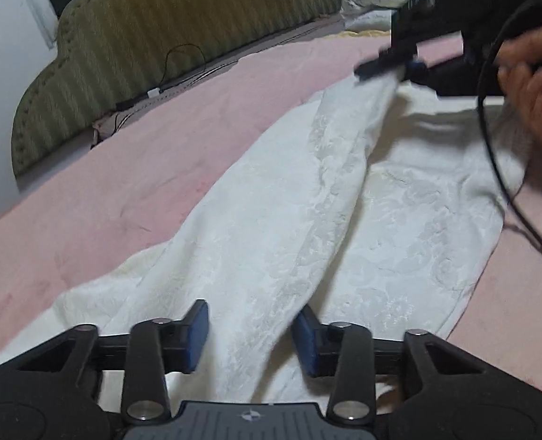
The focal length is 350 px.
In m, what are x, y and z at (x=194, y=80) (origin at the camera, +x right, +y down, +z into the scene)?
(-0.285, -0.534, 1.246)

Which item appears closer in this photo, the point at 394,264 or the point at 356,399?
the point at 356,399

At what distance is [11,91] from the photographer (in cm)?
105.3

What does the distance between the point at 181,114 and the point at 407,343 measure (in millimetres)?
514

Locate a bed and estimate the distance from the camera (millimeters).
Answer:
(141, 174), 357 millimeters

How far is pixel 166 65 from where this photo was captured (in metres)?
1.404

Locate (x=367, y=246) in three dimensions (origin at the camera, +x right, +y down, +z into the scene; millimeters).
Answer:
(48, 13, 169)

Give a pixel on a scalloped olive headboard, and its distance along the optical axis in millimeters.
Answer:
(169,28), 1364 millimeters

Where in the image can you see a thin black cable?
[183, 66]

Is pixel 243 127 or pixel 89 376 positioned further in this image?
pixel 243 127

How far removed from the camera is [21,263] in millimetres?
285

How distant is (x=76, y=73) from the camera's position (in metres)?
1.177

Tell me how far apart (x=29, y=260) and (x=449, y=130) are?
15.03 inches

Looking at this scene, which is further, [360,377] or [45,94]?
[45,94]

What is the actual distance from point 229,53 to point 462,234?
166.3 centimetres

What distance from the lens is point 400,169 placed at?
0.651ft

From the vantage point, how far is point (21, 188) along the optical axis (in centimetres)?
117.8

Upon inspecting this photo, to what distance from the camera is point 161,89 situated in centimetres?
134.2

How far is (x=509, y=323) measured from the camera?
0.363ft

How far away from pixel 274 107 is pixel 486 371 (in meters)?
0.361
